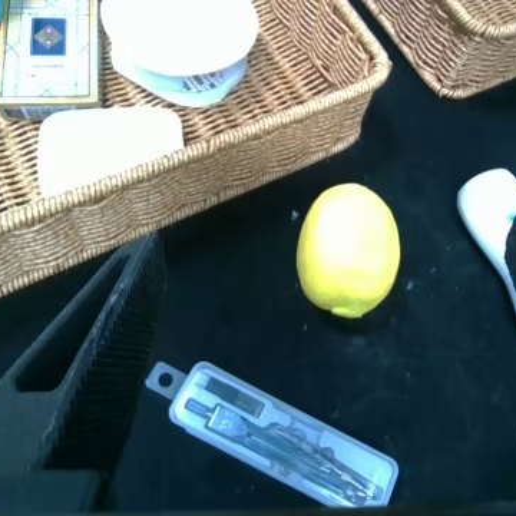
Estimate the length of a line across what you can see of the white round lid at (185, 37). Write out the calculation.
True size: about 9.6 cm
Opposite edges: (111, 37), (255, 37)
Size in pixels = 255 - 111 = 144 px
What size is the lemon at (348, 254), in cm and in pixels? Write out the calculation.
True size: about 7.8 cm
Opposite edges: (348, 184), (348, 317)
Size in pixels = 317 - 184 = 133 px
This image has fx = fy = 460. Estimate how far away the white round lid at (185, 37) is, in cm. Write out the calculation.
Depth = focal length * true size / size in pixels = 460 * 9.6 / 144 = 30.7 cm
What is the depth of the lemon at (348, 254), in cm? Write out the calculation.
Depth = focal length * true size / size in pixels = 460 * 7.8 / 133 = 27.0 cm
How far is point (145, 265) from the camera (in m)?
0.11
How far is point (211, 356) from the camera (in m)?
0.27
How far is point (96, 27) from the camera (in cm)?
32.0
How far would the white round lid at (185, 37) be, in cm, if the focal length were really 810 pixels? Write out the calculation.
Depth = focal length * true size / size in pixels = 810 * 9.6 / 144 = 54.0 cm
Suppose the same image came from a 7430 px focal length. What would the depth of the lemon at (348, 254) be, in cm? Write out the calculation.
Depth = focal length * true size / size in pixels = 7430 * 7.8 / 133 = 435.7 cm
